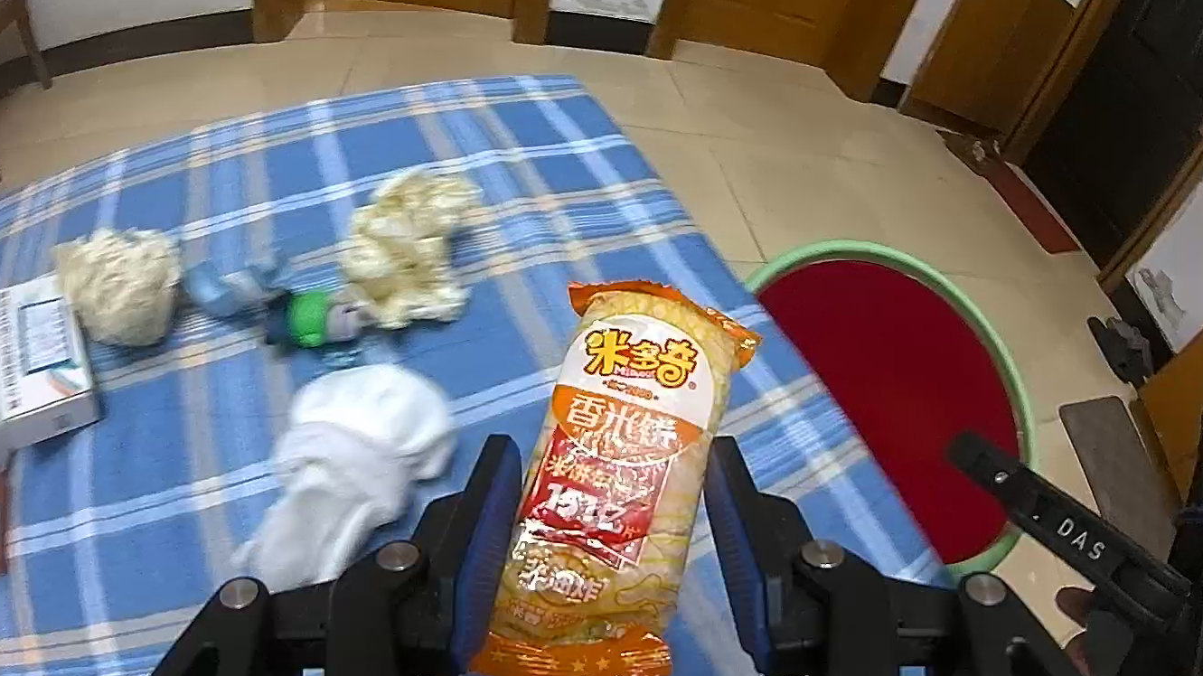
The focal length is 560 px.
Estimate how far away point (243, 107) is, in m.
1.17
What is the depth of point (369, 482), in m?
0.15
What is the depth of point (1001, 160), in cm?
210.4
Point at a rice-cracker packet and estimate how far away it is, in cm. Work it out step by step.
Position in the image: (626, 476)
Opposite edges: (529, 469), (697, 513)
Size in the image = sqrt((697 - 529)^2 + (513 - 469)^2) = 174 px
Actual size: about 3.5 cm
Distance from the camera = focal length * actual size / size in the image = 560 * 3.5 / 174 = 11.3 cm
